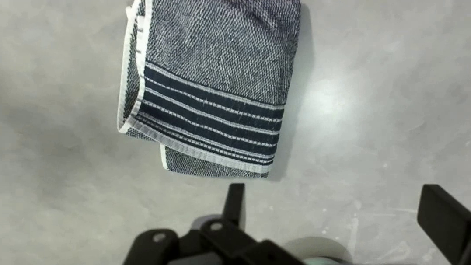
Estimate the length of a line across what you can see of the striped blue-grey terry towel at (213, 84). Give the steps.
True size ≈ 23.8 cm
Opposite edges: (121, 77), (288, 91)
Size in pixels = √((288 - 121)² + (91 - 77)²) = 168 px
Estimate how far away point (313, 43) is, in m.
0.420
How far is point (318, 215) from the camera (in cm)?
58.3
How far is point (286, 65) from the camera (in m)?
0.404
